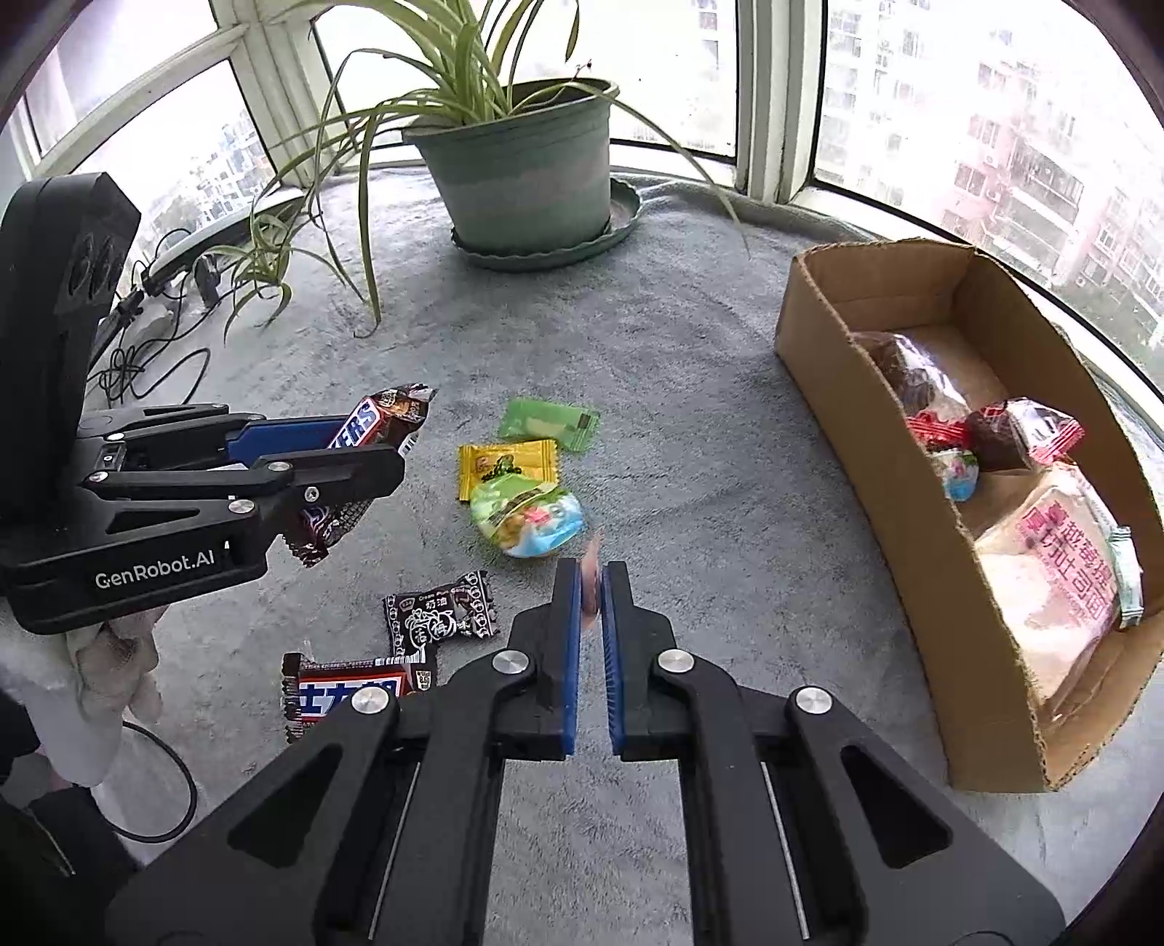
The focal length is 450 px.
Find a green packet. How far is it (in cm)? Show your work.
Pixel: (550, 423)
Edges: (502, 416), (595, 432)
Apparent span = sqrt((595 - 502)^2 + (432 - 416)^2) = 94 px
Physical span: about 4.9 cm
Depth = focal length * physical span / apparent span = 450 * 4.9 / 94 = 23.5 cm
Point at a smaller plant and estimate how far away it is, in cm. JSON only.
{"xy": [255, 270], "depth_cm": 29.7}
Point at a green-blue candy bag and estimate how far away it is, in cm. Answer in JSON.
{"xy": [528, 521], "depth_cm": 17.2}
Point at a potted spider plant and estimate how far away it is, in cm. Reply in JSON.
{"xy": [528, 168], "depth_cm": 23.1}
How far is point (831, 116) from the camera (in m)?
0.244
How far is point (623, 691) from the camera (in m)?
0.074
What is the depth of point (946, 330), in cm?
21.9
